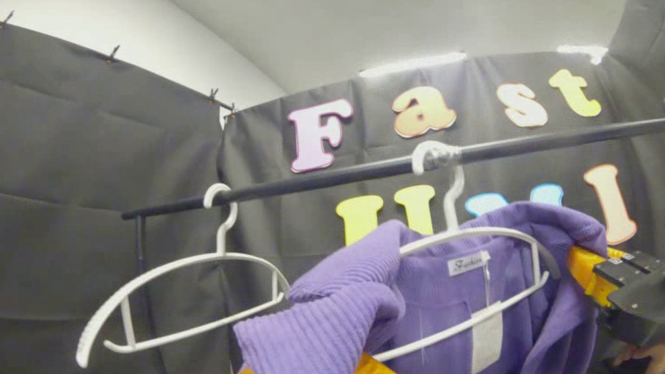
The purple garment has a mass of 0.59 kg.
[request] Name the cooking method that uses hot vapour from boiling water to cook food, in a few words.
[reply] Steaming
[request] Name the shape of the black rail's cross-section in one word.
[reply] Round
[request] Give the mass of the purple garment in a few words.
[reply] 0.59 kg
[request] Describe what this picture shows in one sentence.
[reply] A purple knit garment is on a white hanger on a black rail beside an empty white hanger, with colourful letters on a dark backdrop behind and orange-and-black gripper parts at the edges.
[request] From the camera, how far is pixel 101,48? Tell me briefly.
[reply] From the lens, pixel 101,48 is about 0.90 m away.
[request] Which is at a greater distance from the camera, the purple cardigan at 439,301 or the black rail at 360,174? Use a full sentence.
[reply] Given the purple cardigan at 439,301 and the black rail at 360,174, the farther one from the lens is the black rail.
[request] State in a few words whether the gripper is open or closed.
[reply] Open, with fingers apart
